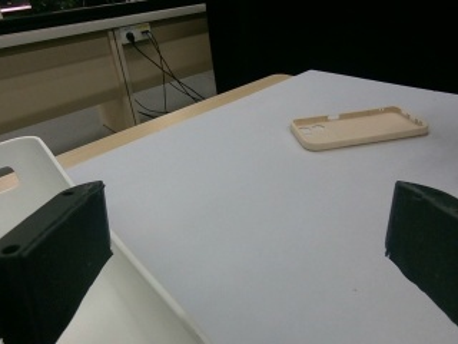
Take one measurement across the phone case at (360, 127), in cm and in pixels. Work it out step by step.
True span: about 18.0 cm
Opposite edges: (296, 136), (421, 119)
Span in pixels = sqrt((421 - 296)^2 + (136 - 119)^2) = 126 px
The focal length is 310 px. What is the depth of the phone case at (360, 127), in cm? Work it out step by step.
Distance from the camera = focal length * true span / span in pixels = 310 * 18.0 / 126 = 44.3 cm
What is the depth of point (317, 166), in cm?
37.2
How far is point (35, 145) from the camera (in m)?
0.270
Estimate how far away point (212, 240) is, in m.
0.283
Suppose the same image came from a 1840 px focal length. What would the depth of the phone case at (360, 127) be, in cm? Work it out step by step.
Distance from the camera = focal length * true span / span in pixels = 1840 * 18.0 / 126 = 262.9 cm
